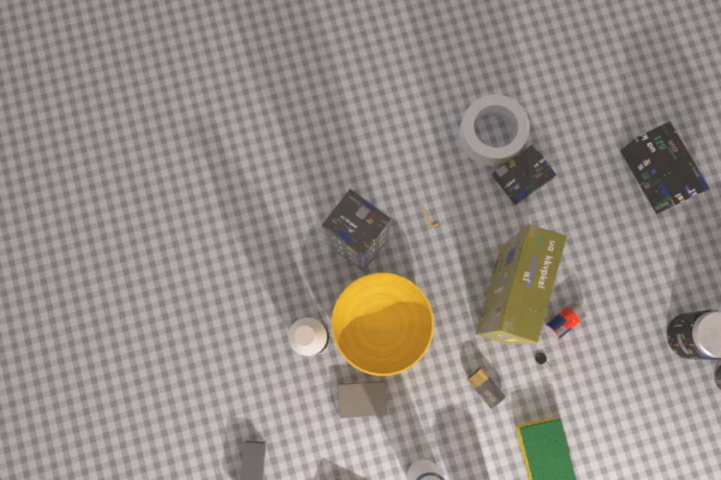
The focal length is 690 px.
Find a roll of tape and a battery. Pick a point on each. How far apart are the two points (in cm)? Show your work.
Roll of tape: at (500, 109), depth: about 120.6 cm
Battery: at (486, 388), depth: about 112.6 cm
Offset in the image plane: about 46.9 cm
Depth offset = 120.6 - 112.6 = 8.0 cm
Straight-line distance = sqrt(offset in the image plane^2 + depth offset^2) = sqrt(46.9^2 + 8.0^2) = 47.6 cm
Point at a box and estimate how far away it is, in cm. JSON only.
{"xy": [521, 286], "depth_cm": 97.1}
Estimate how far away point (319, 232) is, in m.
1.20
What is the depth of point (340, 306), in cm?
114.4
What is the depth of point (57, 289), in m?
1.19
